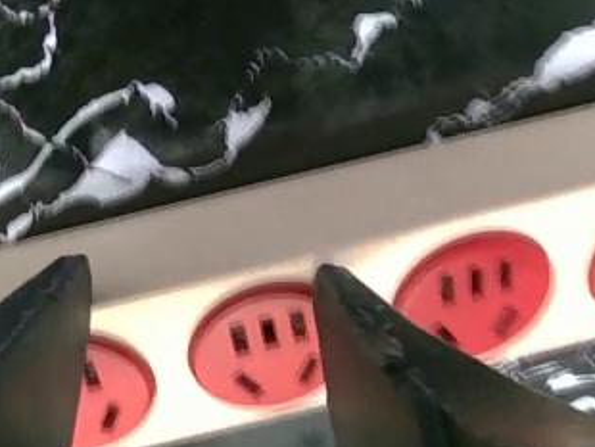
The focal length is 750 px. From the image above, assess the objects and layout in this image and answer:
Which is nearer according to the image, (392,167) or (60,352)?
(60,352)

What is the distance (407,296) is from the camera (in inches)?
6.42

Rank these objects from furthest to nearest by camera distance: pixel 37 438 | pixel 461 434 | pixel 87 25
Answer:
pixel 87 25 > pixel 37 438 > pixel 461 434

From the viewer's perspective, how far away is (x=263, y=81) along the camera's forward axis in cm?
16.0

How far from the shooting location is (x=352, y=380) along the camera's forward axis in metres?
0.113

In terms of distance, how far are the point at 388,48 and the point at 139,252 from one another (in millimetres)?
69

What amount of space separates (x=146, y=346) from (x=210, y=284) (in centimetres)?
2.0

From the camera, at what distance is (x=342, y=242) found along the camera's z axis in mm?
155

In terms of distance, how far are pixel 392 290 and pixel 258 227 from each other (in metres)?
0.032

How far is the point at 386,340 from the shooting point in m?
0.107

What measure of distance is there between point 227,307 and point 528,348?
0.074m

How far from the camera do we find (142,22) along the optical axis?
146 millimetres

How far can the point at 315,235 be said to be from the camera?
6.15 inches

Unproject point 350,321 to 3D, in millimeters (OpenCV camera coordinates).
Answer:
(8, 15, 116)

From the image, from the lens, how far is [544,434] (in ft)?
0.244

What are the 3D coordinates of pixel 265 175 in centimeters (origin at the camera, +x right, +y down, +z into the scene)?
(-0.8, -1.1, 17.4)

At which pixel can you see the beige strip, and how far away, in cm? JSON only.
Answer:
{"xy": [423, 202], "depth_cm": 16.0}

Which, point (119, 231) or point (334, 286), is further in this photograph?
point (119, 231)
